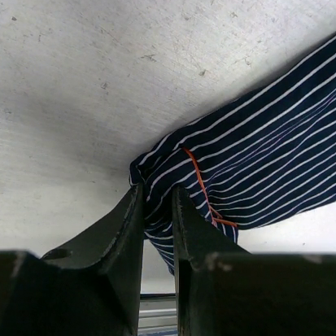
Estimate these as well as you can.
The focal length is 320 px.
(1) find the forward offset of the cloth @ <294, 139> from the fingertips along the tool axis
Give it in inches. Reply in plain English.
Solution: Ignoring sideways offset, the cloth @ <294, 139> is ahead of the fingertips along the tool axis by 1 in.
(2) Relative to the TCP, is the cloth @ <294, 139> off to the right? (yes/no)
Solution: yes
